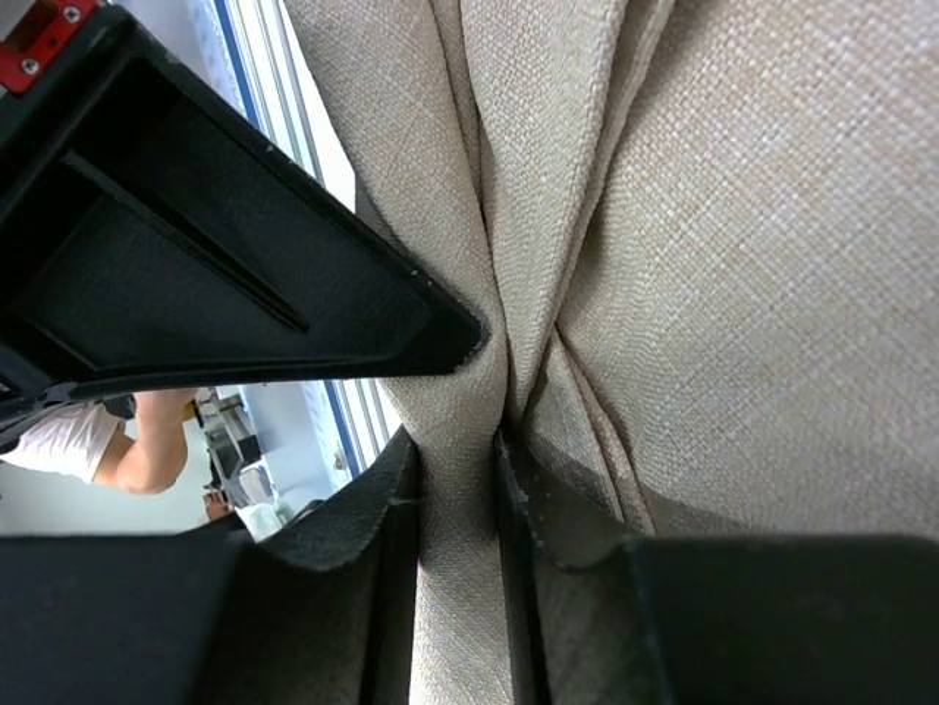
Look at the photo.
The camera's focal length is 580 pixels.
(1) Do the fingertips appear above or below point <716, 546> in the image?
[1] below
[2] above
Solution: [2]
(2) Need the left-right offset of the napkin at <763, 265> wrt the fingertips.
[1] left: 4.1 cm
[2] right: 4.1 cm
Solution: [2]
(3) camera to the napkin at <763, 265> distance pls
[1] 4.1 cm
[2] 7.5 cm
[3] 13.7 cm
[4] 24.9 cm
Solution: [2]
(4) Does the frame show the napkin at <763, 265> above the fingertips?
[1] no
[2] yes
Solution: [2]
